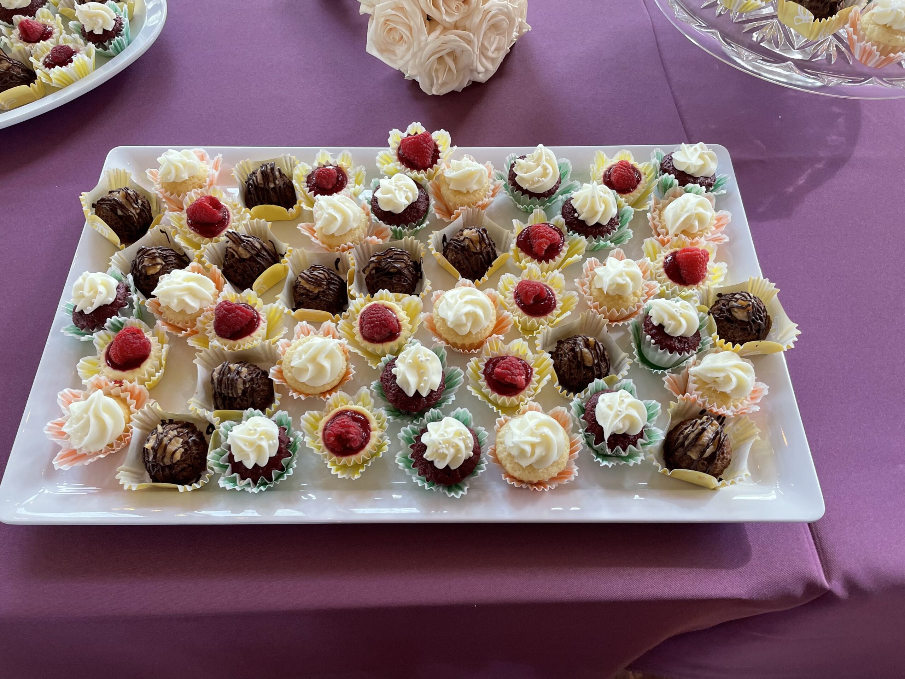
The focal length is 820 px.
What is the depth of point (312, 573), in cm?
45.2
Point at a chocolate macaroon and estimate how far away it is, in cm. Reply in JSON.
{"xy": [175, 453], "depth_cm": 46.8}
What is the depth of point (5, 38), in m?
0.672
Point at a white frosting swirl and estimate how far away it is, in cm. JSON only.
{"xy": [725, 374], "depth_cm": 48.6}
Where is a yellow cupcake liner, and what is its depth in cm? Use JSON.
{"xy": [737, 441], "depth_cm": 49.3}
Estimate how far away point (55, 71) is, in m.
0.638
